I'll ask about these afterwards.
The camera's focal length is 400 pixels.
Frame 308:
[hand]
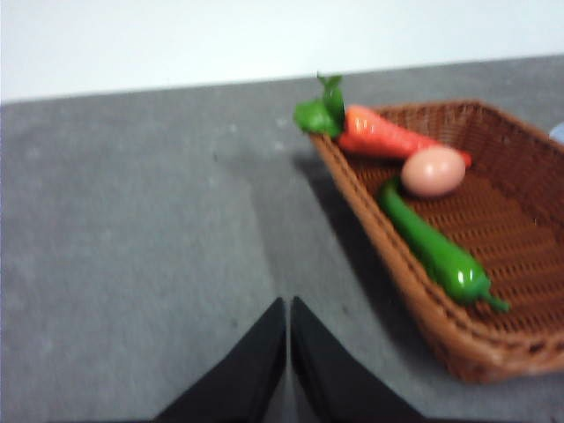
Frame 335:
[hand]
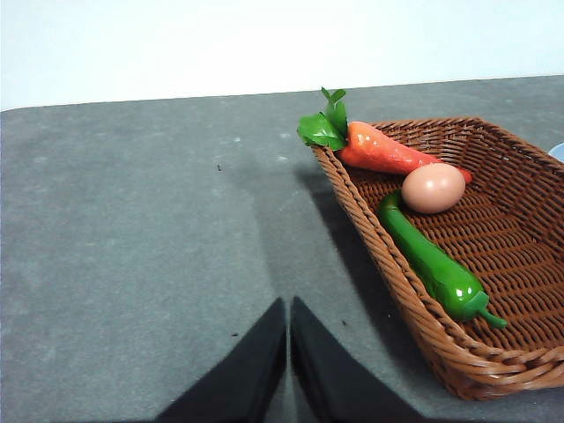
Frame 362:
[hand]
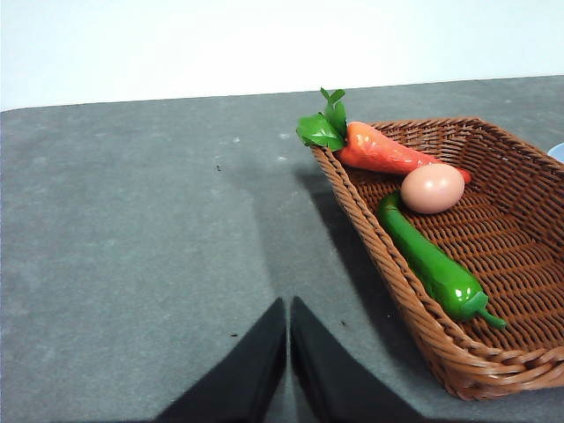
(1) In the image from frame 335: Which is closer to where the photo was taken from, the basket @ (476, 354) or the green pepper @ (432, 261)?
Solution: basket
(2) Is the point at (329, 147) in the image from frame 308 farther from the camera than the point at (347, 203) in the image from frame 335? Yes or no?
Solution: yes
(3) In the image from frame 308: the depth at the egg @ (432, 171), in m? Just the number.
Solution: 0.346
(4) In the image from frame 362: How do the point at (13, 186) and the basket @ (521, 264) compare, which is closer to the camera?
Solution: basket @ (521, 264)
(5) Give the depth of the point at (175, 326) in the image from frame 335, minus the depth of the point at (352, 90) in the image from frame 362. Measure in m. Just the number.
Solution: -0.473
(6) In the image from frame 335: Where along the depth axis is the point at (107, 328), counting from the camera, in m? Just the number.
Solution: 0.284
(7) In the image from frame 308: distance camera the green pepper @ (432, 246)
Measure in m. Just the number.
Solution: 0.270
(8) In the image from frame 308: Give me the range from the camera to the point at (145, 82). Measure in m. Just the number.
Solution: 0.696
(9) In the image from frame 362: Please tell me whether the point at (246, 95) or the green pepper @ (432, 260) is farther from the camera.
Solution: point at (246, 95)
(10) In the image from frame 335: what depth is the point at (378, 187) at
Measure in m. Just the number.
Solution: 0.426
